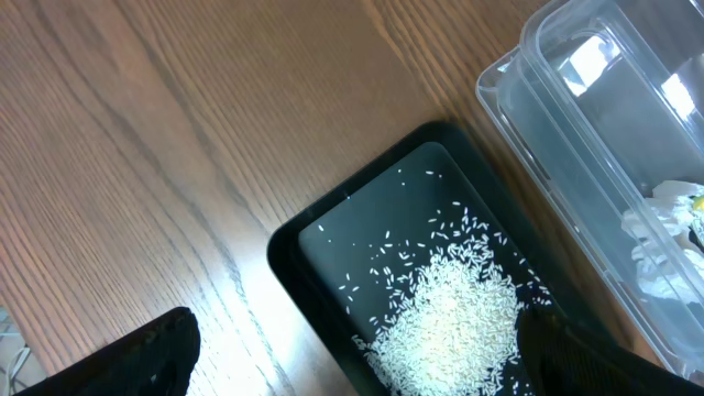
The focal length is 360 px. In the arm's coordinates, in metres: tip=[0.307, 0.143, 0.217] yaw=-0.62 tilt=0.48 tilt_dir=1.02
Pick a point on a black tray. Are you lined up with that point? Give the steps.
Black tray: pixel (387, 199)
Spot straight below the gripper: (361, 243)
Gap right in the picture ~ 0.023 m
Gap up in the picture ~ 0.038 m
Picture right, in the arm's axes = (cos(yaw), sin(yaw)) = (cos(-0.62), sin(-0.62)) = (0.814, -0.581)
Picture up, in the arm's axes = (-sin(yaw), cos(yaw)) = (0.581, 0.814)
Move = gap right * picture right + gap up * picture up = 0.023 * (0.814, -0.581) + 0.038 * (0.581, 0.814) = (0.041, 0.018) m
New position = tip + move = (0.307, 0.143) + (0.041, 0.018) = (0.348, 0.161) m
Distance to move = sqrt(0.041**2 + 0.018**2) = 0.045 m
Lined up (within 0.02 m)? 0.045 >= 0.02, so no
